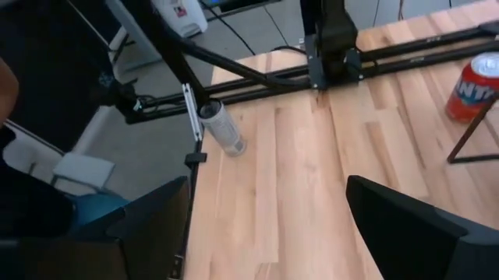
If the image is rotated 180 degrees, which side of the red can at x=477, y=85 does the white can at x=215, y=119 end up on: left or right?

Right.

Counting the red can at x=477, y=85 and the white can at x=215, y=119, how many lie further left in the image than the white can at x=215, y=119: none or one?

None.

